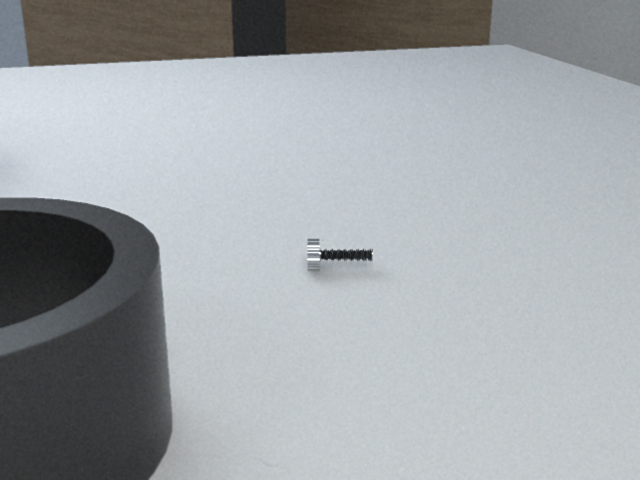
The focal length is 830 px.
### If you measured from the camera, would the spot at [242, 51] or the bolt located at [333, 255] be closer?
the bolt located at [333, 255]

### Can you tell me whether the spot at [144, 262] or the spot at [326, 313] is closer to the camera?
the spot at [144, 262]

### Let me know the depth of the spot at [287, 129]. I need it in cm.
approx. 49.6 cm

### Is the spot at [18, 337] out past 12 cm from the camera? (Y/N)
Y

### Taking 10 cm as the threshold, is the spot at [136, 224] beyond it from the camera? (Y/N)
Y

### Please report the distance between the lens and the spot at [95, 17]. I need it in cm.
approx. 462.1 cm

